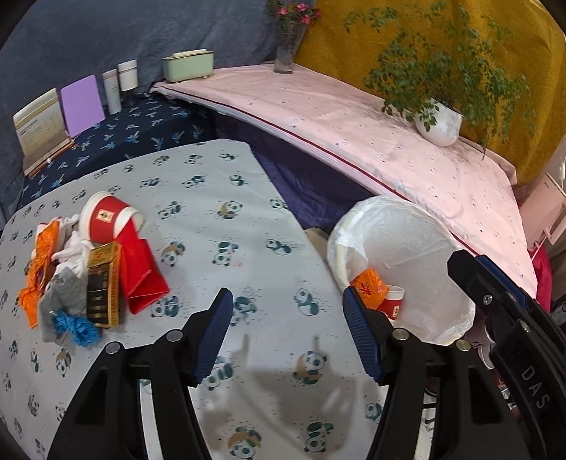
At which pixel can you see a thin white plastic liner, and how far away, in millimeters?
[404, 256], 404 millimeters

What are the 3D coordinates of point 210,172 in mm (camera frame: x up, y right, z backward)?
(97, -124, -366)

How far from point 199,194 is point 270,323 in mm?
217

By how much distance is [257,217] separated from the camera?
31.1 centimetres

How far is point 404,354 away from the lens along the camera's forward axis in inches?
2.40

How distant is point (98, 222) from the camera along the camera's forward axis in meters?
0.23

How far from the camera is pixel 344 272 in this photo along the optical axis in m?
0.25

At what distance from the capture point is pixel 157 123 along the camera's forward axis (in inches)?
22.33

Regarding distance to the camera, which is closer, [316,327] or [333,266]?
[316,327]

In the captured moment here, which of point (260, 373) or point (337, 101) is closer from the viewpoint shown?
point (260, 373)

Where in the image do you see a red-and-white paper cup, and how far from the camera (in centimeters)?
[103,220], 22.8 centimeters

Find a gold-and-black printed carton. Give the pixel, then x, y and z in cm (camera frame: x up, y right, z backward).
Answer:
(103, 286), at (-5.9, -19.0, -18.0)

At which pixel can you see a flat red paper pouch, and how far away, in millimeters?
(143,272), 186 millimeters

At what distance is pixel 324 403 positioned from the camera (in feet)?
0.54

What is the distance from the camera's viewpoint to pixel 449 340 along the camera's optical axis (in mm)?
201

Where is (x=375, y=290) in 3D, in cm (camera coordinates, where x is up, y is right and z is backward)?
(-12.3, 18.7, -42.4)

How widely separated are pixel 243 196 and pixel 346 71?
3.119 ft

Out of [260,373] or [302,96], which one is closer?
[260,373]

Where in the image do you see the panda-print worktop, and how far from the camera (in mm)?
(219, 227), 290 mm

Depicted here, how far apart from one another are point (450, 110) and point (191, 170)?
0.70 meters

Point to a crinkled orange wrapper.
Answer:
[38, 272]

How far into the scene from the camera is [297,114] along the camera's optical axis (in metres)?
0.47

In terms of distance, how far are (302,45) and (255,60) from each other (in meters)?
0.26
